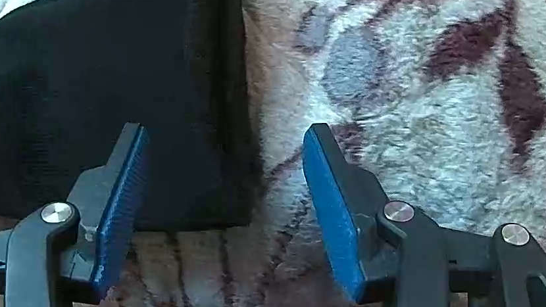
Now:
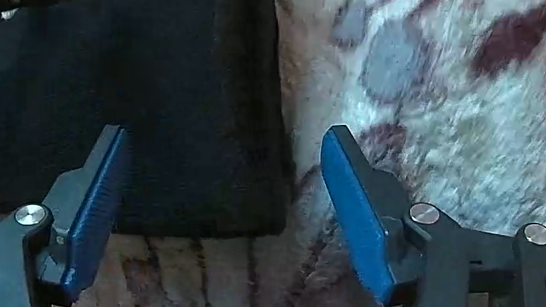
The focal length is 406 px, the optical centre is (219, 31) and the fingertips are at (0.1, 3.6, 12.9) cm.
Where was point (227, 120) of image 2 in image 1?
[199, 122]
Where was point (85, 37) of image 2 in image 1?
[64, 46]
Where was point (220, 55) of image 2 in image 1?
[192, 61]
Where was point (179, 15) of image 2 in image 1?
[152, 25]
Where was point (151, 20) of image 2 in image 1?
[126, 30]
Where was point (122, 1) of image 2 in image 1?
[99, 11]
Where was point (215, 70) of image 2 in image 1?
[187, 74]
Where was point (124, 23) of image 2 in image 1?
[101, 33]
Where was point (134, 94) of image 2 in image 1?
[114, 98]
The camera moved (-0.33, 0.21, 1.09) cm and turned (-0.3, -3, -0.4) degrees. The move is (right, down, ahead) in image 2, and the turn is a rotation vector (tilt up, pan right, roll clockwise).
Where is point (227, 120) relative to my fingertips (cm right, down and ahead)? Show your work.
Match in image 1: (199, 122)
Lens distortion: small
Corrected for the turn = (199, 122) rotated by (0.3, 3, 0.4) degrees = (220, 120)
Disparity in x = 220 − 227 = -7 px, too small to triangulate
Depth ≈ 12.6 cm
Right of the camera = (x − centre x) × depth / focal length = (227 − 219) × 12.6 / 406 = 0.2 cm
Down from the camera = (y − centre y) × depth / focal length = (120 − 31) × 12.6 / 406 = 2.8 cm
From the fingertips = (right, down, depth) − fingertips = (0.2, 2.8, 12.6) − (0.1, 3.6, 12.9) = (0.1, -0.8, -0.3) cm
Between the fingers? yes
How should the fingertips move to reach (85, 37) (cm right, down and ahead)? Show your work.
Match in image 1: (64, 46)
Lens distortion: small
Corrected for the turn = (64, 46) rotated by (0.3, 3, 0.4) degrees = (88, 43)
Disparity in y = 43 − 37 = 6 px, too small to triangulate
Depth ≈ 17.2 cm
Right of the camera ≈ -5.9 cm
Down from the camera ≈ 0.3 cm
From the fingertips = (right, down, depth) − fingertips = (-5.9, 0.3, 17.2) − (0.1, 3.6, 12.9) = (-6.0, -3.3, 4.3) cm
Between the fingers? no
